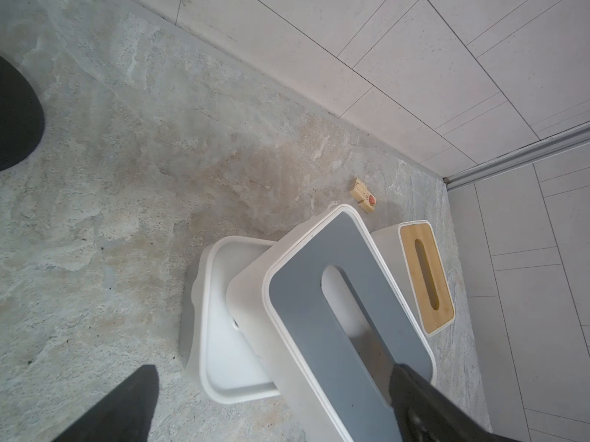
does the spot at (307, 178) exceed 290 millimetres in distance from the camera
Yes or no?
yes

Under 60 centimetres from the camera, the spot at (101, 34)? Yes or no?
yes

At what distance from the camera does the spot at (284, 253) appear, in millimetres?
about 165 millimetres

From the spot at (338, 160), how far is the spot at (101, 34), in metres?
about 0.369 metres

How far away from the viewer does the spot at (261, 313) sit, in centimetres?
about 15.1 centimetres

